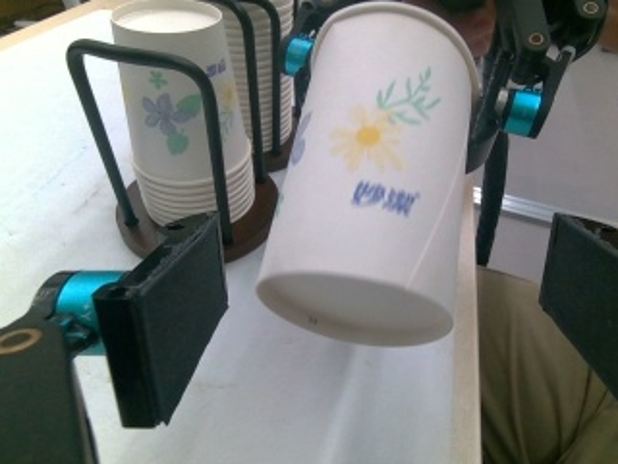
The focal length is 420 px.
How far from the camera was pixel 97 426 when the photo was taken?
199mm

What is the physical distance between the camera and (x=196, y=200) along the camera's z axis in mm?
255

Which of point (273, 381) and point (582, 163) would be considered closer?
point (273, 381)

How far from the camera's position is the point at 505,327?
1.111ft

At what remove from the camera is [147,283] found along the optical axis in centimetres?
7.5

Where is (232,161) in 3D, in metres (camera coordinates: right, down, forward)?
(-0.044, -0.042, 0.252)

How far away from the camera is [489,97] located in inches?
5.59

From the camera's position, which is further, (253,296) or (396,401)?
(253,296)

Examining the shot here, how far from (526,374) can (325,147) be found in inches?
11.76

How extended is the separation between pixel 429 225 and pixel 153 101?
0.558 feet

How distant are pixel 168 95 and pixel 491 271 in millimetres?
314

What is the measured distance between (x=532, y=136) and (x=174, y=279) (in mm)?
128

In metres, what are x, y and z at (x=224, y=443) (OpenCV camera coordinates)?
(-0.038, 0.096, 0.194)

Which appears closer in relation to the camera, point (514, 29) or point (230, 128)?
point (514, 29)

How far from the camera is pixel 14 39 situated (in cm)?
53.5

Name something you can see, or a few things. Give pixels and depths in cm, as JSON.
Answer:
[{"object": "paper cup", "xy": [371, 182], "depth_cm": 10.2}, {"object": "stacked cups", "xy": [178, 107], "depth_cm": 21.8}]

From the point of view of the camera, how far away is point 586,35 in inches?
5.81

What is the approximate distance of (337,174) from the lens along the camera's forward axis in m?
0.10
